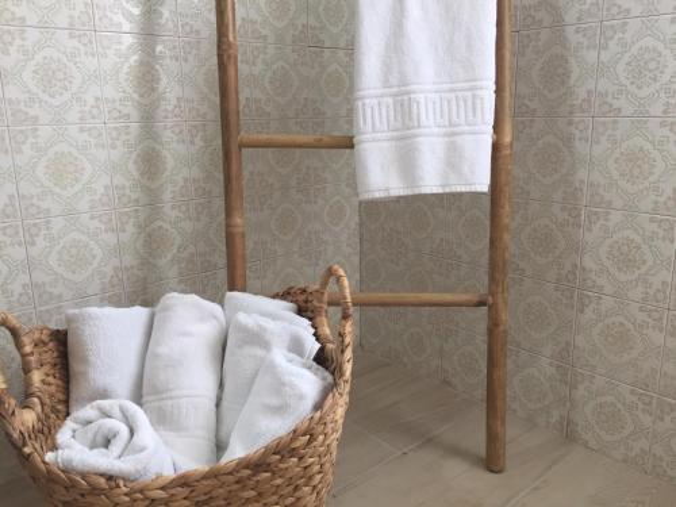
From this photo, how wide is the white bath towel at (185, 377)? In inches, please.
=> 4.6 inches
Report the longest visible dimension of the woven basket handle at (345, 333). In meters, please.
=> 0.188 meters
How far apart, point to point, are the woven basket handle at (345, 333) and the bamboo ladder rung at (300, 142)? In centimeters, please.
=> 39.5 centimeters
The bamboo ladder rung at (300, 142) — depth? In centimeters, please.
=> 153.8 centimeters
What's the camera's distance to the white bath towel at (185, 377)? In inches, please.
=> 52.7 inches
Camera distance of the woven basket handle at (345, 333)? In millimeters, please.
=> 1317 millimeters
